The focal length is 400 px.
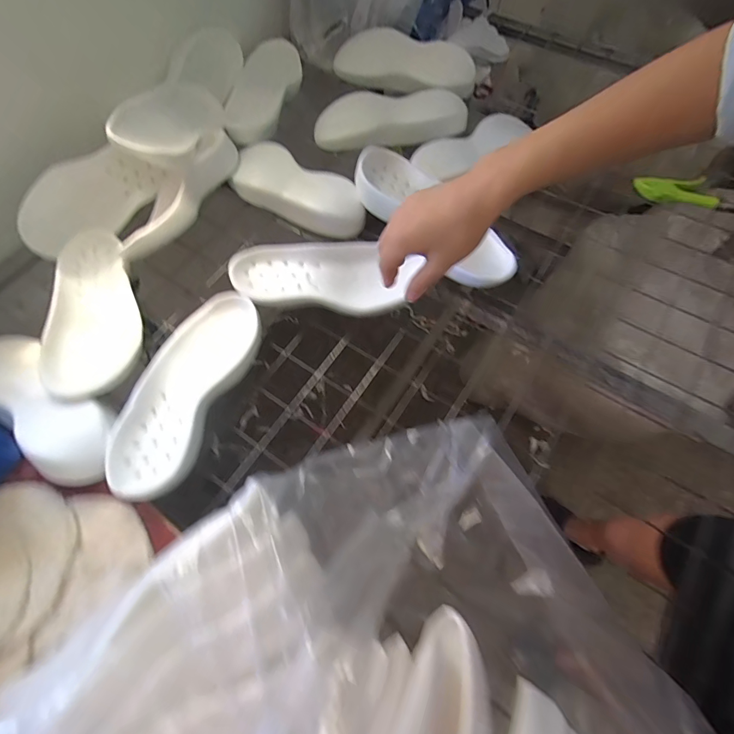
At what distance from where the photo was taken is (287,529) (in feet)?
1.341

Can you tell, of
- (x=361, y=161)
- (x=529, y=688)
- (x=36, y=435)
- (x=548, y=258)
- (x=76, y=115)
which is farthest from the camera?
(x=548, y=258)

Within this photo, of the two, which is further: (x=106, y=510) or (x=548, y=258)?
(x=548, y=258)

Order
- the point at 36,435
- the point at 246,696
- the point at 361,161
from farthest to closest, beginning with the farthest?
the point at 361,161
the point at 36,435
the point at 246,696

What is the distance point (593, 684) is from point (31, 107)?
1.248 metres

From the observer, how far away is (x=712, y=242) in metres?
1.055

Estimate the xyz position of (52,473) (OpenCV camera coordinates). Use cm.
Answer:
(-38.4, 12.9, 48.4)

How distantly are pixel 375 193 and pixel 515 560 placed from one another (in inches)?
21.73

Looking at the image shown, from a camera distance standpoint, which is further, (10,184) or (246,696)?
(10,184)

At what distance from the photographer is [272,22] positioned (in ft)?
2.741

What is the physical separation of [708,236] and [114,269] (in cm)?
137.1

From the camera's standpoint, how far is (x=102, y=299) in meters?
0.597

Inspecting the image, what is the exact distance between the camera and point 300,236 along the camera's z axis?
2.307 ft

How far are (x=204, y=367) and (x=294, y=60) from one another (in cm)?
69.8

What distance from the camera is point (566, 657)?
16.83 inches

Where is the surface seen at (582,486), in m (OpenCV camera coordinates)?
(0.659, 0.364, 1.214)

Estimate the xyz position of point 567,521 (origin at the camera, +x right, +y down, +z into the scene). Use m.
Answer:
(0.580, 0.445, 1.147)

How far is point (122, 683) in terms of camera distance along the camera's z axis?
1.043 ft

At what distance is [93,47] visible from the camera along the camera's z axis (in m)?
0.736

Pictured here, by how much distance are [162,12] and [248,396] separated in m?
0.968

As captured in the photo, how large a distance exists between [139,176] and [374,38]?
54.7cm

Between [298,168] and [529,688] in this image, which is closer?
[529,688]

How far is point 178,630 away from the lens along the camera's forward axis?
0.338 metres
